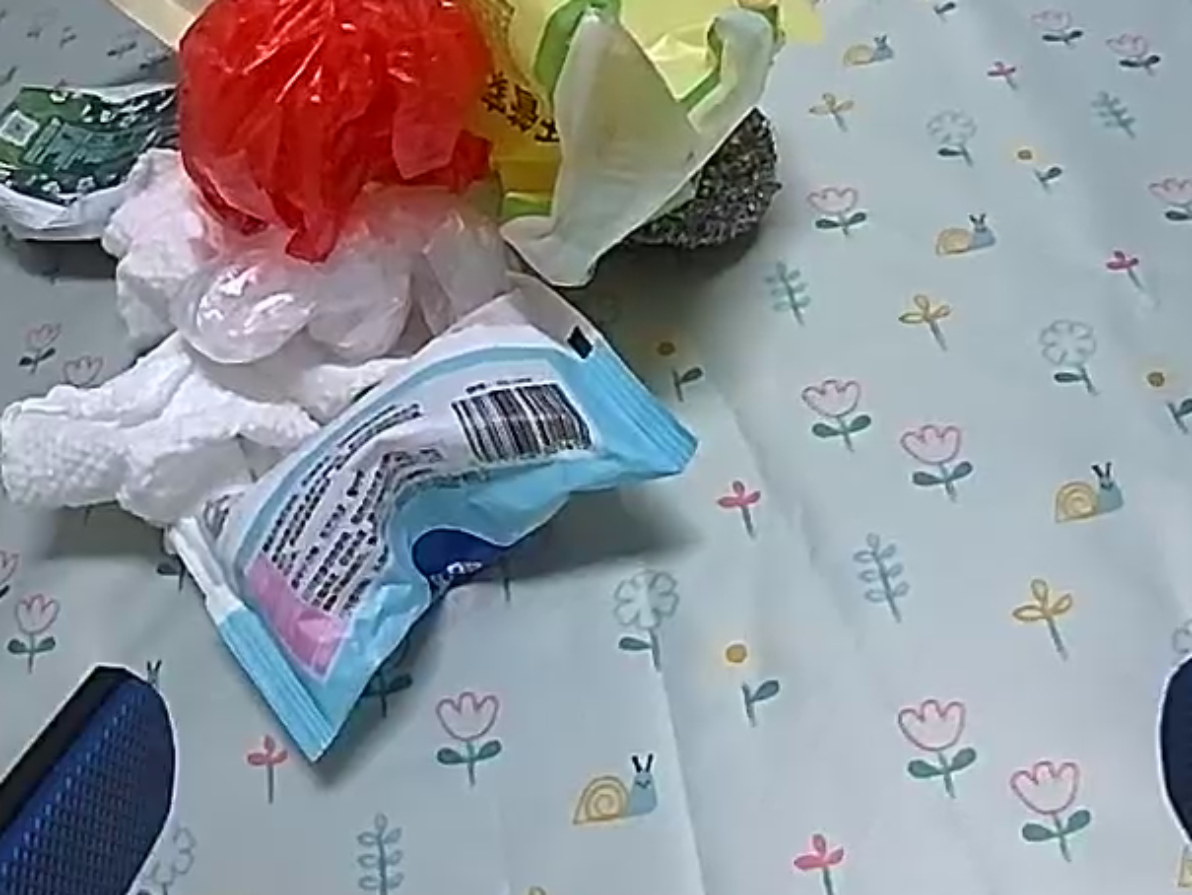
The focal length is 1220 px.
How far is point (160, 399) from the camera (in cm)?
30.8
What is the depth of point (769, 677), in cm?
27.5
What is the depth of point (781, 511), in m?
0.30
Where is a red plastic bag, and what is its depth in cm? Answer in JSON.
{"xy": [330, 83], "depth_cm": 27.9}
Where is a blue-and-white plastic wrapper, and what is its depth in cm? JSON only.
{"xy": [318, 564], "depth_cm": 25.8}
